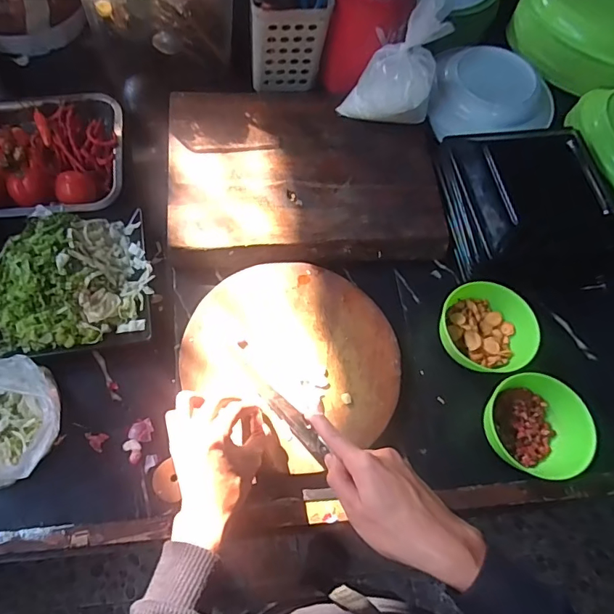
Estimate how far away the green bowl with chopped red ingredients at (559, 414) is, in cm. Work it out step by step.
Opposite edges: (483, 426), (596, 426)
Actual span: about 12.6 cm
Apparent span = 596 - 483 = 113 px
Focal length: about 450 px
Depth = focal length * actual span / apparent span = 450 * 12.6 / 113 = 50.2 cm
